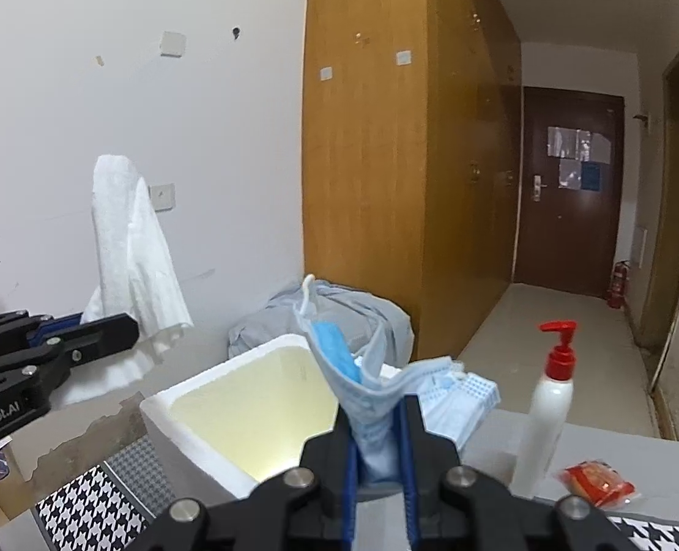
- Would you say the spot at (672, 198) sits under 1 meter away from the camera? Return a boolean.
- False
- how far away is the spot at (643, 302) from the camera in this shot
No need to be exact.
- Roughly 210 centimeters.
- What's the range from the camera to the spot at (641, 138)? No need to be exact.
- 246 centimeters.
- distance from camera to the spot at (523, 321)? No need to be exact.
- The depth is 262 centimeters.
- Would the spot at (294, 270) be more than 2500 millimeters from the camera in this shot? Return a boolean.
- False
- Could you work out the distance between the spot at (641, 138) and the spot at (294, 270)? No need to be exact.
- Close to 331 centimeters.
